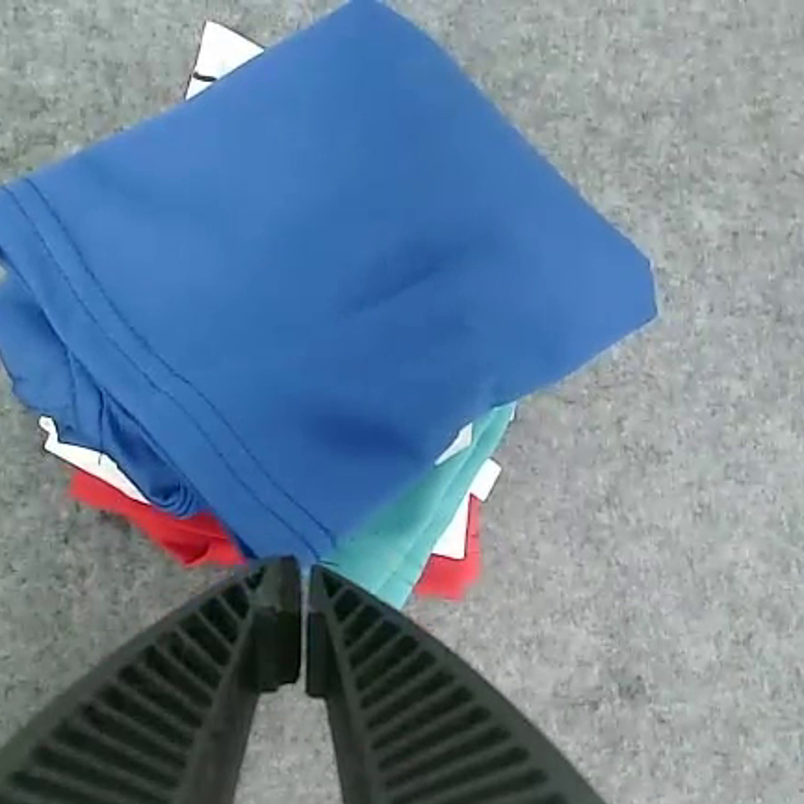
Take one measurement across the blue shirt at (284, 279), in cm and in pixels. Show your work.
Physical size ≈ 17.1 cm
Endpoints: (66, 439), (505, 120)
Apparent size = sqrt((505 - 66)^2 + (439 - 120)^2) = 543 px
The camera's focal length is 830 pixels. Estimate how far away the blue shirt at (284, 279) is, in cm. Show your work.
Distance from the camera = focal length * physical size / apparent size = 830 * 17.1 / 543 = 26.1 cm
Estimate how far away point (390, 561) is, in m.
0.26
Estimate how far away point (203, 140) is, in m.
0.26
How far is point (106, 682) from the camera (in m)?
0.10
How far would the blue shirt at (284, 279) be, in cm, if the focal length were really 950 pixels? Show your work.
Distance from the camera = focal length * physical size / apparent size = 950 * 17.1 / 543 = 29.9 cm
